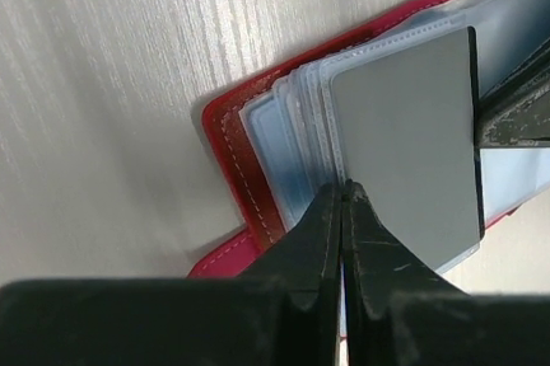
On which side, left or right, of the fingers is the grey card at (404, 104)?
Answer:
The grey card? right.
